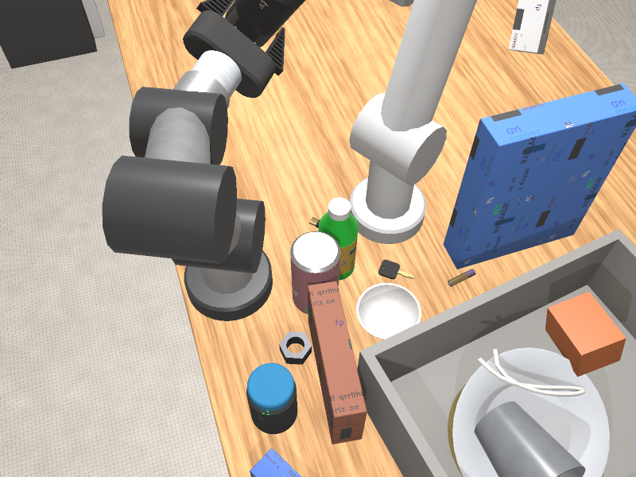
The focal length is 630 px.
**what depth is the bottle at column 342, row 233 at
I need it in mm.**
~855 mm

**Give me the direct distance from the key at column 392, row 270 to the bottle at column 342, row 233. I need it in mm.**
~134 mm

**Which of the box at column 335, row 363 and the key at column 392, row 270 is at the front, depth-wise?**
the box

**Say whether point column 51, row 413 is located less than 3000 mm from the camera that shot this. (Y/N)**
Y

**Estimate the camera's range to the nut at column 295, row 339. I need it in mm.**
~873 mm

**What is the distance between the camera and point column 223, row 413? I need it in mm.**
~823 mm

